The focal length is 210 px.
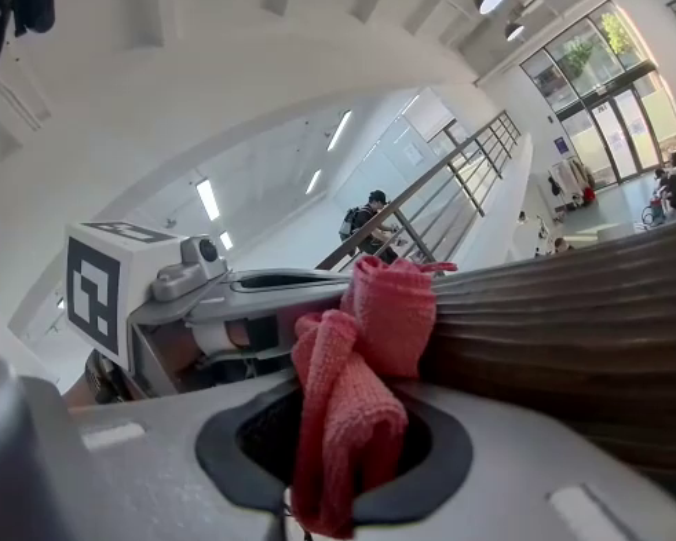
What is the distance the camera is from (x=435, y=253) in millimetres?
1844

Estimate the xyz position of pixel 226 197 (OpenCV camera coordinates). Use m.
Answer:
(-2.660, -1.734, 4.467)

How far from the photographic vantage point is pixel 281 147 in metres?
4.398

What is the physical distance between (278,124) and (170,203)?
3096 mm

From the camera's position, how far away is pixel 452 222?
6.589ft

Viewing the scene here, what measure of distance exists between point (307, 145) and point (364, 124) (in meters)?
1.586

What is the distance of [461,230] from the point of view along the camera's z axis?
6.797ft

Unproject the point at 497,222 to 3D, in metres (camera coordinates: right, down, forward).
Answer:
(1.817, -0.544, 1.997)

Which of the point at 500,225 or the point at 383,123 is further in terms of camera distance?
the point at 383,123

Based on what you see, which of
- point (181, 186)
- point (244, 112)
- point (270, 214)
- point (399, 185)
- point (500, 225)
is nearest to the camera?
point (244, 112)

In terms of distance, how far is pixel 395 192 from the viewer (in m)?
5.252

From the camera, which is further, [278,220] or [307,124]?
[278,220]

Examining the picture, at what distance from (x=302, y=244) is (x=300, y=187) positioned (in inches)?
74.52

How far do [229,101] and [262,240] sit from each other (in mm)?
5161

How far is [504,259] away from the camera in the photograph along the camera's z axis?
6.458 feet

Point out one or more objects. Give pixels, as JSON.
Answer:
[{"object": "cloth", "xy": [353, 401]}, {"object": "rail", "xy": [607, 333]}]

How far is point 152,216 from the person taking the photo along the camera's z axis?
300.1 cm

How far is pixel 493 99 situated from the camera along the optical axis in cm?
402.5
